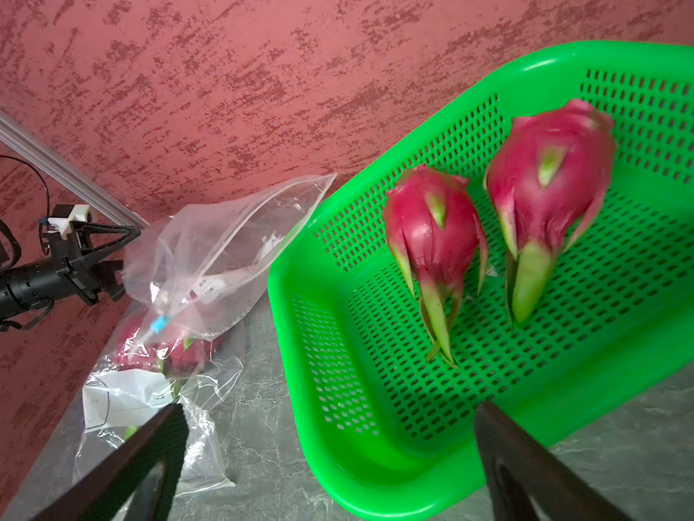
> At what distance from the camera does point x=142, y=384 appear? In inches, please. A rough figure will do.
About 14 in
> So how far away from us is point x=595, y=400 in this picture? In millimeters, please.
About 146 mm
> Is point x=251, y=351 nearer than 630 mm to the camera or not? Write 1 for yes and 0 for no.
1
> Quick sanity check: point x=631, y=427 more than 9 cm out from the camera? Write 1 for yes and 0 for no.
1
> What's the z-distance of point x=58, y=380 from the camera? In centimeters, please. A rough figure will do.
About 58 cm
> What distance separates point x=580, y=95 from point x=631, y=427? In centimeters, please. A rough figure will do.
About 27 cm
